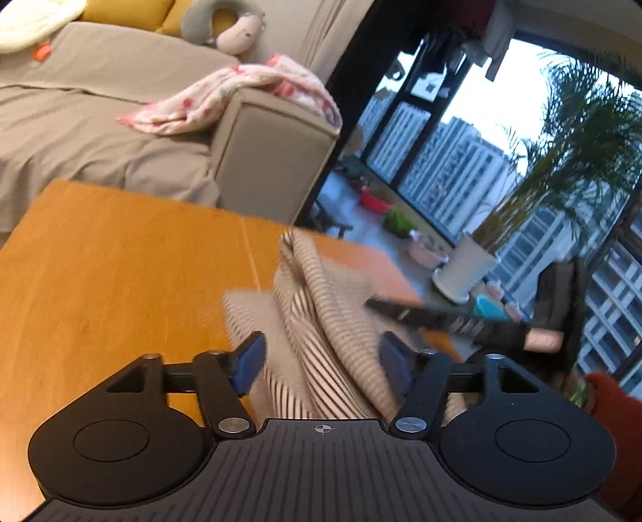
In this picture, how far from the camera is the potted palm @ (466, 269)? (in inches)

Estimated at 68.3 inches.

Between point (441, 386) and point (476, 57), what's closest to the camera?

Should be point (441, 386).

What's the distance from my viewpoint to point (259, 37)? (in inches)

That's 40.1 inches.

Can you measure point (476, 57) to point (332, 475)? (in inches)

Approximately 97.2 inches.

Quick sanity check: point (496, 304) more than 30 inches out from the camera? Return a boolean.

true

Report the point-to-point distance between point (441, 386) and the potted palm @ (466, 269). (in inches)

The distance is about 73.8 inches.

